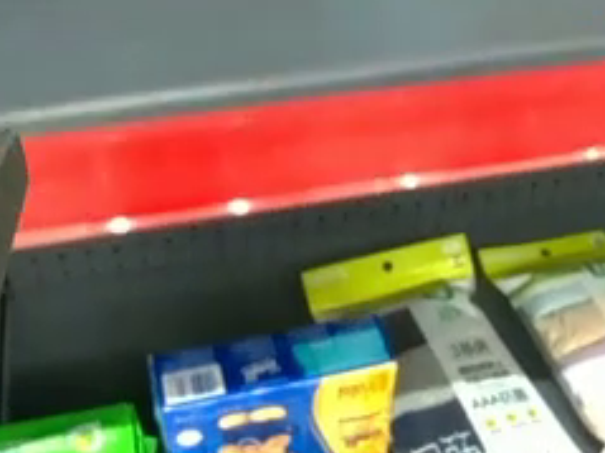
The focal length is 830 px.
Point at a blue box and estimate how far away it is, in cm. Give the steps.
Location: (274, 401)
Edges: (165, 437), (394, 394)
Apparent span = √((394 − 165)² + (437 − 394)²) = 233 px
Physical span ≈ 15.7 cm
Depth = focal length × physical span / apparent span = 830 × 15.7 / 233 = 55.9 cm
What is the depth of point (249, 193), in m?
0.322
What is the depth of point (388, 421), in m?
0.594
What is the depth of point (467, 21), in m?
0.347
